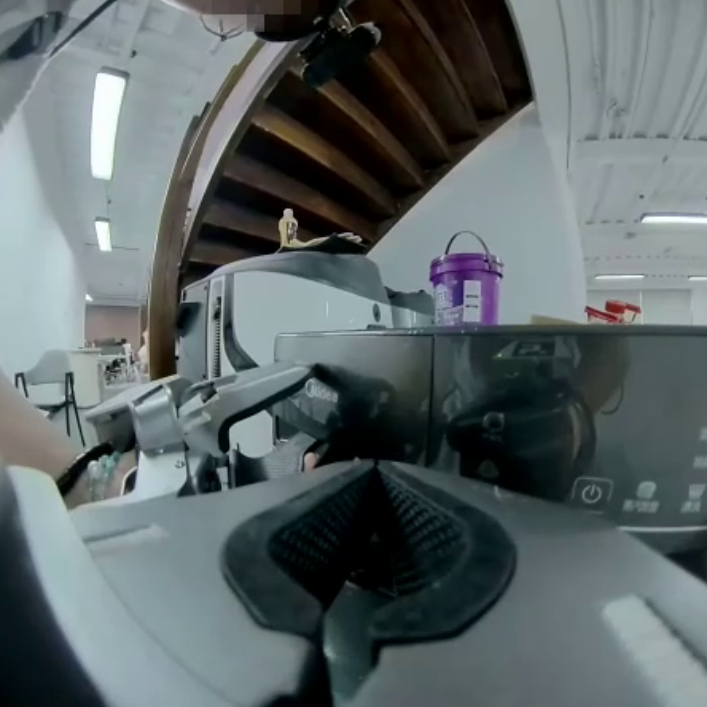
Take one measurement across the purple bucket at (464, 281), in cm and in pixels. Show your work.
Real size ≈ 15.2 cm
Edge pixels: (430, 277), (500, 277)
Size in pixels = 500 - 430 = 70 px
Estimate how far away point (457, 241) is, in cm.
152.8
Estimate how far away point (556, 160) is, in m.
1.198
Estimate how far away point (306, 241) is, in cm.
158.2
